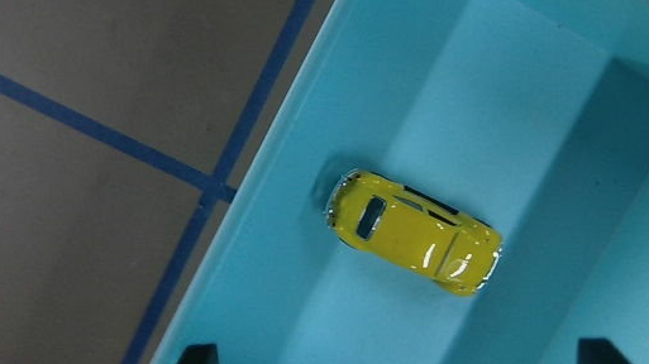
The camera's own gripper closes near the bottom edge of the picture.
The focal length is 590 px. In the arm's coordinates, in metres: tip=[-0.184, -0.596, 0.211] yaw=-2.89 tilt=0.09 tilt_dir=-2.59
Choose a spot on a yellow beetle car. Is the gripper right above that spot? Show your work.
Yellow beetle car: at (377, 215)
Spot straight below the gripper: (343, 216)
Gap right in the picture ≈ 0.019 m
Gap up in the picture ≈ 0.001 m
Picture right, in the arm's axes = (cos(yaw), sin(yaw)) = (cos(-2.89), sin(-2.89)) = (-0.969, -0.249)
Picture up, in the arm's axes = (-sin(yaw), cos(yaw)) = (0.249, -0.969)
Move = gap right × picture right + gap up × picture up = 0.019 × (-0.969, -0.249) + 0.001 × (0.249, -0.969) = (-0.018, -0.006) m
New position = tip + move = (-0.184, -0.596) + (-0.018, -0.006) = (-0.202, -0.602) m
Distance to move = √((-0.018)² + (-0.006)²) = 0.019 m
Lined up (within 0.02 m)? 0.019 < 0.02, so yes
